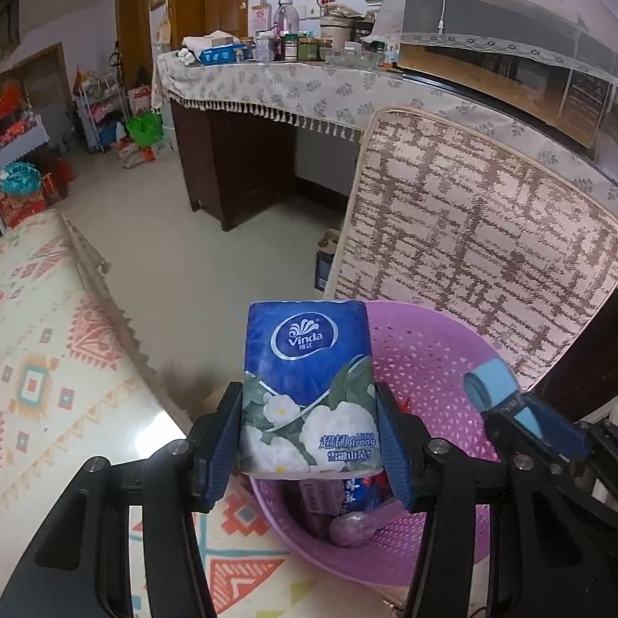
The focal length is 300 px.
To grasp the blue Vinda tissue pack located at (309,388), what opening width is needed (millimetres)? 49 millimetres
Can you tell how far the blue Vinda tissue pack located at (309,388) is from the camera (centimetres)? 10.6 centimetres
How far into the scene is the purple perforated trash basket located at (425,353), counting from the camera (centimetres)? 26.2 centimetres
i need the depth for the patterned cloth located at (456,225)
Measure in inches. 13.6 inches
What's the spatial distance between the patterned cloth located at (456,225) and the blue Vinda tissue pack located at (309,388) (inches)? 13.3 inches
